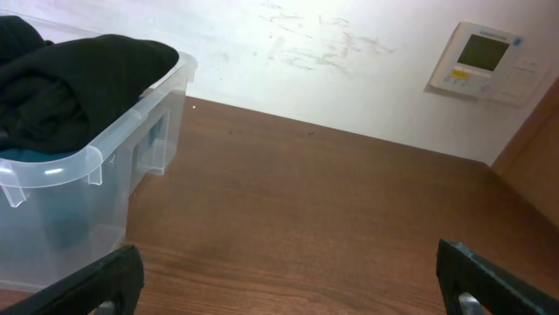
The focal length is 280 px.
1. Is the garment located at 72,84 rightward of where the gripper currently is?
nope
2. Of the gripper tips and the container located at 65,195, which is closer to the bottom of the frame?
the gripper tips
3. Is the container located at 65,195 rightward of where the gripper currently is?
nope
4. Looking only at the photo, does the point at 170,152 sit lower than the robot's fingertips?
nope
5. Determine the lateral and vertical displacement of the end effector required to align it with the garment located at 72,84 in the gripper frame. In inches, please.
left 5.8 inches, up 1.4 inches
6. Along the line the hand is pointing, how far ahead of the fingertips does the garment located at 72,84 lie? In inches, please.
around 5.2 inches
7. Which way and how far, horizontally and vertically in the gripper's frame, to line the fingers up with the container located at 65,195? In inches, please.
left 5.1 inches, down 0.9 inches
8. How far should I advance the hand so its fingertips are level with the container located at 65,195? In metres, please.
around 0.074 metres
